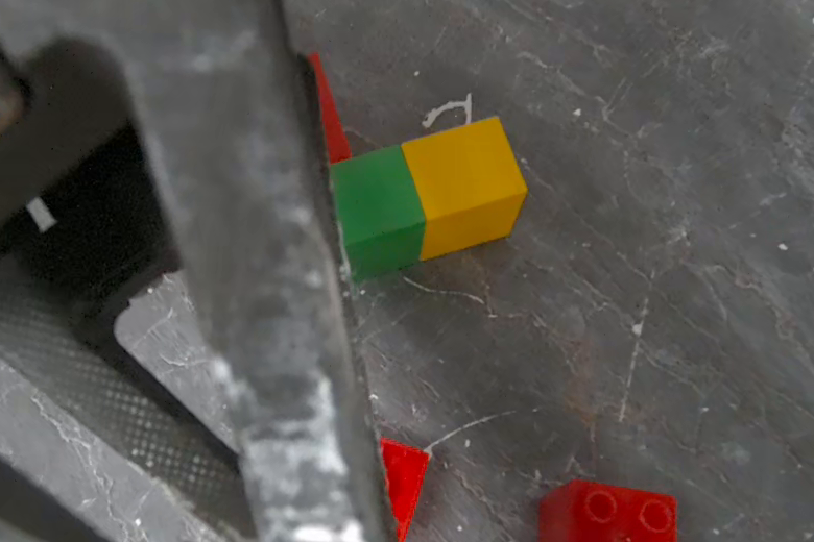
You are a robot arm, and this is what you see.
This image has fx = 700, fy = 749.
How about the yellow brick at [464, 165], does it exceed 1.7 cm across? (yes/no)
Yes
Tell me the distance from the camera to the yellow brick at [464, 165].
Approximately 25.6 cm
